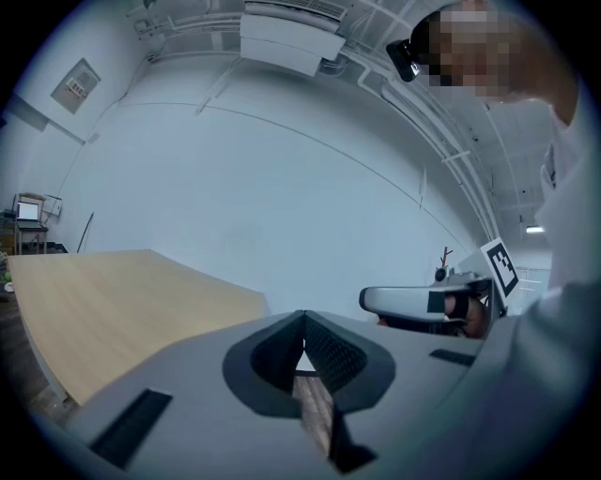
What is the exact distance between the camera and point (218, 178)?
0.910m

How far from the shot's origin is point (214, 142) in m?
0.891

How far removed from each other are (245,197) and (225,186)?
174 mm

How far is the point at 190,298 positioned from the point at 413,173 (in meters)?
2.288

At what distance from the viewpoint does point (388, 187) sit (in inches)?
48.73

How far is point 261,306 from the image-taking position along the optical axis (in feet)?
2.539

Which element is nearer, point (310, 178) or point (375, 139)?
point (310, 178)

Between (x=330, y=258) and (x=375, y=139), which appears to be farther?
(x=375, y=139)

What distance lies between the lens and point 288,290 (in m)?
1.028

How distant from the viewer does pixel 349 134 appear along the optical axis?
1147 mm

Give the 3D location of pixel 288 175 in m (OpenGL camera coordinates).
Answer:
(-0.093, 0.495, -1.023)

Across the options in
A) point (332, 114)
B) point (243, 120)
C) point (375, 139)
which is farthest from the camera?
point (375, 139)

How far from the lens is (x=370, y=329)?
0.075 m

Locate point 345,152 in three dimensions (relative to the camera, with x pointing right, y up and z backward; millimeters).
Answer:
(398, 799, -1131)

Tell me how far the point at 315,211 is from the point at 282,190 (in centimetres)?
29.2

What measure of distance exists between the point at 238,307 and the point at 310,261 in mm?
599

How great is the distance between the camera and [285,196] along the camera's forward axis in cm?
101.8
